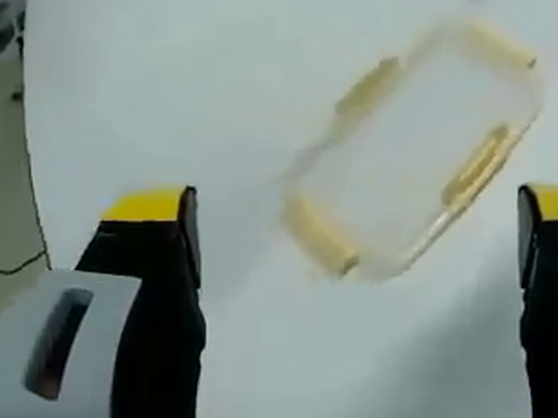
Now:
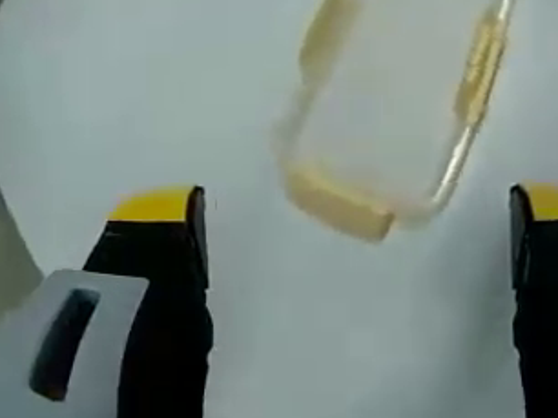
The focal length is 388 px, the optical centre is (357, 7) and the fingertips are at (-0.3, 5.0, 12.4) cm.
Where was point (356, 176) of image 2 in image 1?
[345, 220]
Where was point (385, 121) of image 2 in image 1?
[385, 184]
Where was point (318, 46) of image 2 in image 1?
[354, 103]
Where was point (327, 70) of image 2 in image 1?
[353, 127]
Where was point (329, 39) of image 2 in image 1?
[365, 102]
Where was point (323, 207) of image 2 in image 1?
[306, 234]
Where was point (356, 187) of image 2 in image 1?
[338, 227]
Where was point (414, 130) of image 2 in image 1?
[406, 200]
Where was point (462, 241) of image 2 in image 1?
[415, 299]
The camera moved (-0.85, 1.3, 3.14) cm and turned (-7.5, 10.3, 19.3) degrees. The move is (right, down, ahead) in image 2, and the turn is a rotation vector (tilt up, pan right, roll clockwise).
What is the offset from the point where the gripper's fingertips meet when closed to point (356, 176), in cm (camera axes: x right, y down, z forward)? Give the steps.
Same point in image 1: (345, 220)
Lens distortion: too large to triangulate
Estimated depth: about 20.5 cm
Right of the camera: about 0.0 cm
Down from the camera: about 9.6 cm
Offset = (right, down, depth) - fingertips = (0.0, 9.6, 20.5) - (-0.3, 5.0, 12.4) = (0.3, 4.6, 8.1) cm
Between the fingers? no
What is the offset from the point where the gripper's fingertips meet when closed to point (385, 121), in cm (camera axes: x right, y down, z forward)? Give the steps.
Same point in image 1: (385, 184)
Lens distortion: too large to triangulate
Estimated depth: about 21.7 cm
Right of the camera: about 1.6 cm
Down from the camera: about 6.6 cm
Offset = (right, down, depth) - fingertips = (1.6, 6.6, 21.7) - (-0.3, 5.0, 12.4) = (1.9, 1.6, 9.3) cm
Between the fingers? no
